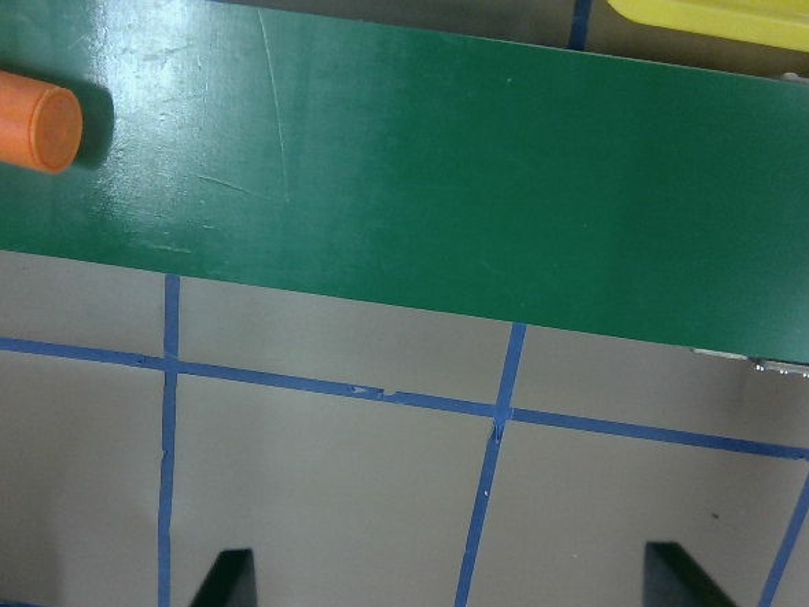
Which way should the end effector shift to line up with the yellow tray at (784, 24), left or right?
Right.
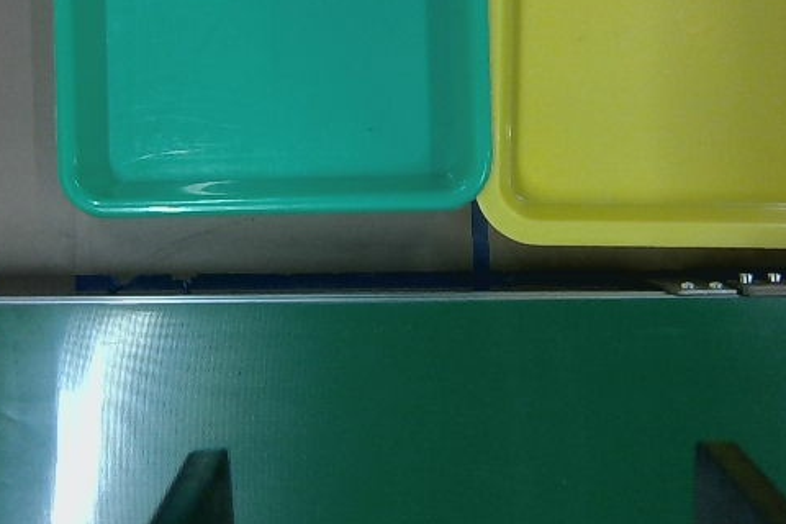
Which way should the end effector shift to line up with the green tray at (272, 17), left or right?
Left.
